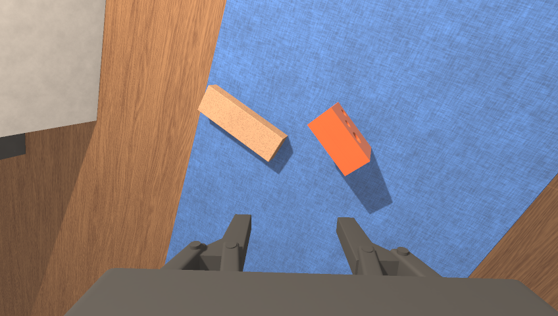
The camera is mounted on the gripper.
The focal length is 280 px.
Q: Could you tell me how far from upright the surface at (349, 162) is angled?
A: Approximately 90 degrees
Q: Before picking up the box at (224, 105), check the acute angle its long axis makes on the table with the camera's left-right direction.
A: Approximately 32 degrees
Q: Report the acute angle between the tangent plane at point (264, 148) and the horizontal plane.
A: Approximately 0 degrees
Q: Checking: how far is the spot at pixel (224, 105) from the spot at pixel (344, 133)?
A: Approximately 222 millimetres
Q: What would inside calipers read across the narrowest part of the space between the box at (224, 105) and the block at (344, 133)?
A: Approximately 63 millimetres
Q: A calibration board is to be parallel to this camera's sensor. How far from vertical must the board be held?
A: Approximately 64 degrees
